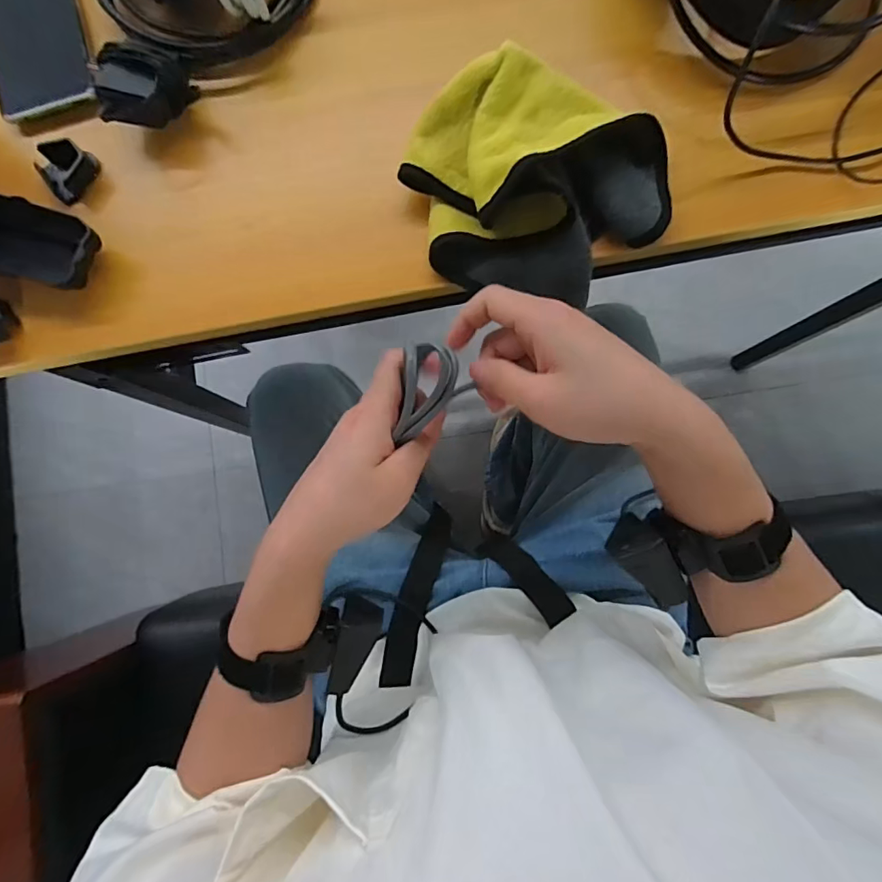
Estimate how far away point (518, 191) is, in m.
0.31
